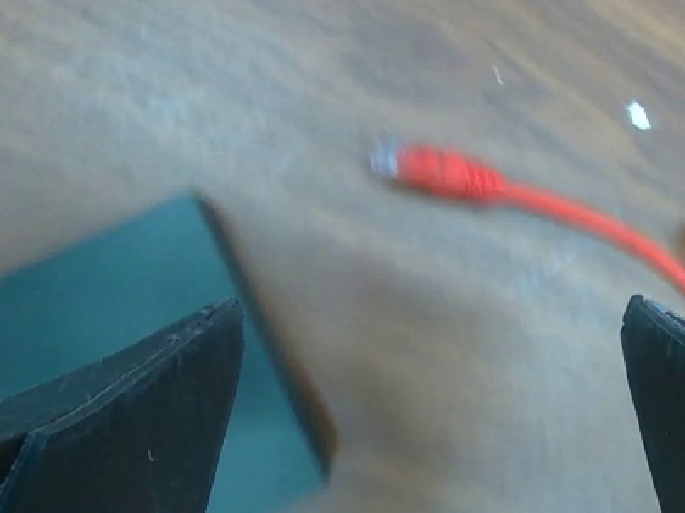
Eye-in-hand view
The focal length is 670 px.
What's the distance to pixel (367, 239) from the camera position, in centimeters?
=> 23.1 cm.
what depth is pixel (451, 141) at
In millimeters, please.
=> 230 mm.
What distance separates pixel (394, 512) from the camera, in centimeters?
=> 22.9 cm.
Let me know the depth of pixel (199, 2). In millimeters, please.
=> 235 mm.
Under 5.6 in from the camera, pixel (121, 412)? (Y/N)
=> Y.
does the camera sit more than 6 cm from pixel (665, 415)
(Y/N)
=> Y.
